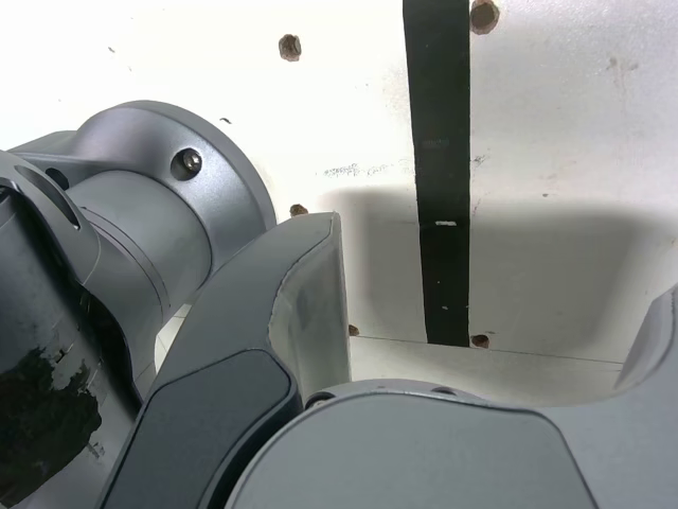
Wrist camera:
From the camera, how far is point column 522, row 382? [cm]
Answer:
20.2 cm
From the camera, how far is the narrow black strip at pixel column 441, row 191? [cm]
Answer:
15.8 cm
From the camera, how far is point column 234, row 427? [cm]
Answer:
6.3 cm
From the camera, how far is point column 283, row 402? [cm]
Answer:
6.5 cm
